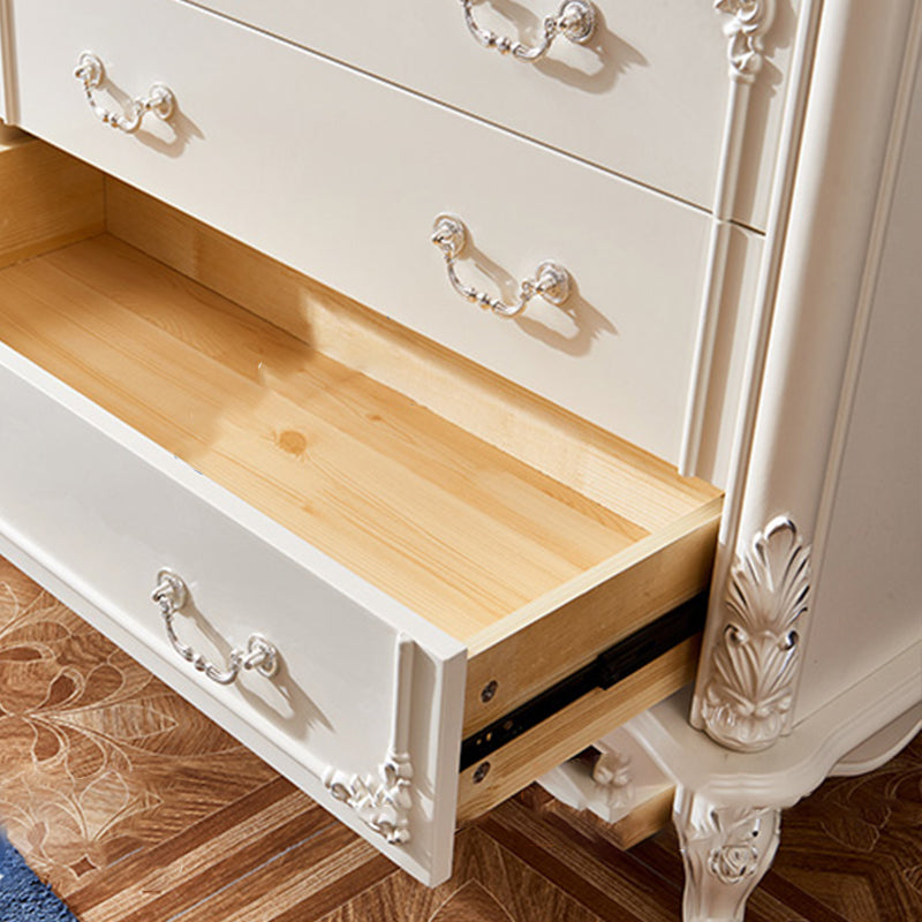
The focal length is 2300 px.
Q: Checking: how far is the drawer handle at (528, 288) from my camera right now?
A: 1.76 m
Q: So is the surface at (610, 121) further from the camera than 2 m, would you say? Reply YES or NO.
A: NO
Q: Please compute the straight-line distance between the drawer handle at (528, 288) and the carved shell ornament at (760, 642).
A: 0.32 m
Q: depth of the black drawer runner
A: 1.72 m
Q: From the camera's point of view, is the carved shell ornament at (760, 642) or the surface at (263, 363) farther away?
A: the surface at (263, 363)
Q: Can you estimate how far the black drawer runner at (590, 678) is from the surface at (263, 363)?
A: 0.59 m
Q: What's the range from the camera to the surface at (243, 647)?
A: 1.74 m
